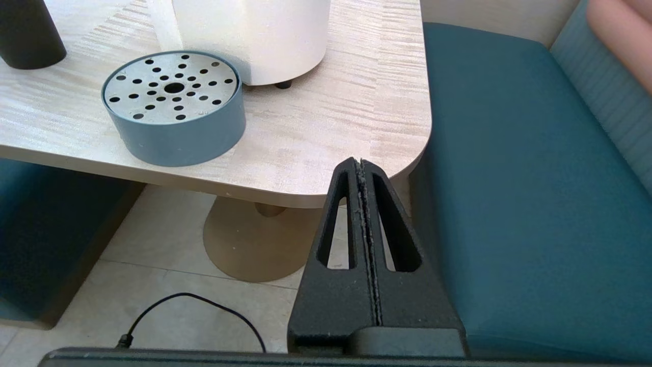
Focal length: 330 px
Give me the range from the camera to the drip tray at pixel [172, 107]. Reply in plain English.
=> Looks like 10.9 inches.
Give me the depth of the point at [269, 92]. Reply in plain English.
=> Depth: 15.1 inches.
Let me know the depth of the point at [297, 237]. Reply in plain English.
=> Estimated at 41.9 inches.
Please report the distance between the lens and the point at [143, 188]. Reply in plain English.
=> I'd estimate 46.8 inches.
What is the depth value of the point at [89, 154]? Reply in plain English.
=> 11.6 inches or so.
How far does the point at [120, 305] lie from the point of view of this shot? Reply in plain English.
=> 36.6 inches or so.
